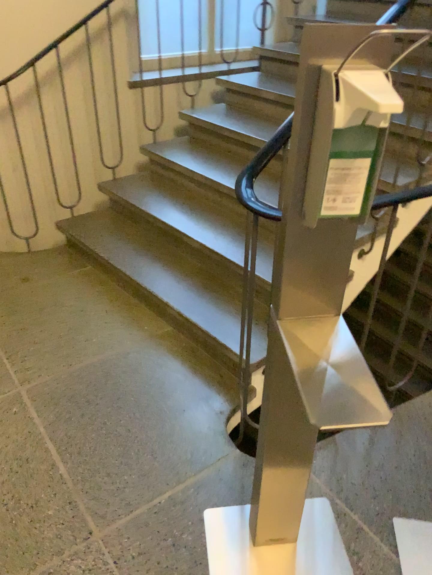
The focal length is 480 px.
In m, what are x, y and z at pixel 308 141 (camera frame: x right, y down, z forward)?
(0.15, -0.23, 0.77)

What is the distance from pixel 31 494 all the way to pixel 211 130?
2.25m

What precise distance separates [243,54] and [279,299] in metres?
2.73

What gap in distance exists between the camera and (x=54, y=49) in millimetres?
2682

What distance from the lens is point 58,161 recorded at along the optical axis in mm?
3031

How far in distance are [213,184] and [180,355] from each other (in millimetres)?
1037

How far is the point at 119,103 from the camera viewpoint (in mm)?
3096

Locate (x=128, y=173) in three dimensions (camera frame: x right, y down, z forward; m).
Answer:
(-0.61, -0.76, 3.34)

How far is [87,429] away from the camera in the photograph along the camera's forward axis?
173 cm

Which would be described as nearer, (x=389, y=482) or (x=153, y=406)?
(x=389, y=482)

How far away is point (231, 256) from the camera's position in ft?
7.20

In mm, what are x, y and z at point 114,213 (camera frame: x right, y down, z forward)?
(-604, -410, 2873)

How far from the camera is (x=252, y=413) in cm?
177

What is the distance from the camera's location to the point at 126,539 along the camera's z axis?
55.0 inches

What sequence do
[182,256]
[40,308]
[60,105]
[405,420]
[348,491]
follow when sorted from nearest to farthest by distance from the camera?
[348,491] → [405,420] → [40,308] → [182,256] → [60,105]

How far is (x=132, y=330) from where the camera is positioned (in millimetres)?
2215

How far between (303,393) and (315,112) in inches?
17.9

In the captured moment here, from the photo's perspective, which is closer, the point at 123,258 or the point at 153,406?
the point at 153,406

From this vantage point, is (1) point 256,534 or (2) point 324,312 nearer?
(2) point 324,312

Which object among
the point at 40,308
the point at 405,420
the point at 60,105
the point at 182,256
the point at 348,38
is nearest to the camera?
the point at 348,38

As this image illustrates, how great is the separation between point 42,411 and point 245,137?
1.83 m

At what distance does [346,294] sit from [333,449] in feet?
2.36

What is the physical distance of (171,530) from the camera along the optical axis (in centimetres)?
142
